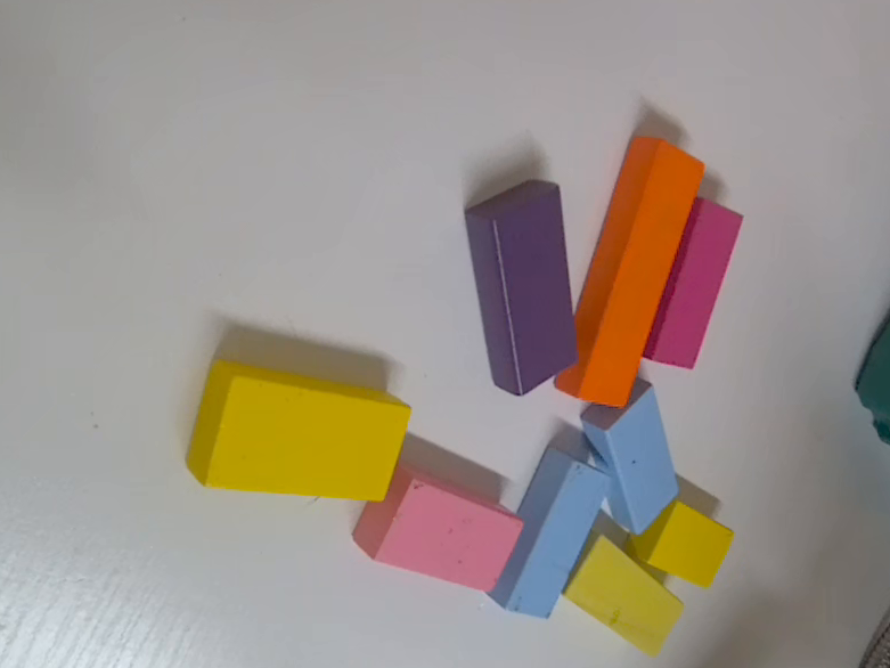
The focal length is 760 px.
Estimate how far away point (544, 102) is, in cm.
24.2
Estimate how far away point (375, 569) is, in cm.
26.1
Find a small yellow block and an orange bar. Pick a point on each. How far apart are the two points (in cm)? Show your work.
Small yellow block: pixel (288, 436), depth: about 20.8 cm
Orange bar: pixel (653, 198), depth: about 26.6 cm
Gap across the image: about 13.9 cm
Depth gap = 26.6 - 20.8 = 5.8 cm
Distance = sqrt(gap across the image^2 + depth gap^2) = sqrt(13.9^2 + 5.8^2) = 15.1 cm
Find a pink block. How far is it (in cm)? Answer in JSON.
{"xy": [713, 227], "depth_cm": 28.9}
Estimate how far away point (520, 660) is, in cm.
32.5
